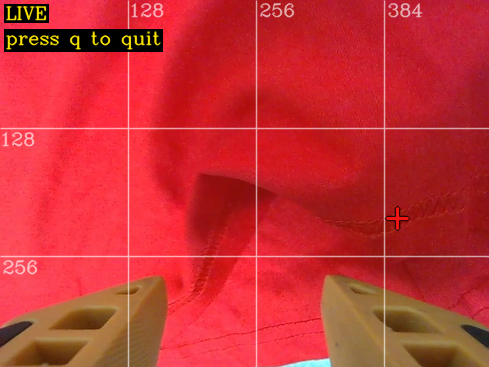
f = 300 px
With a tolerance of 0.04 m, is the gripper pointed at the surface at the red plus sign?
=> no
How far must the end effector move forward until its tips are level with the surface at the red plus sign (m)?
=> 0.015
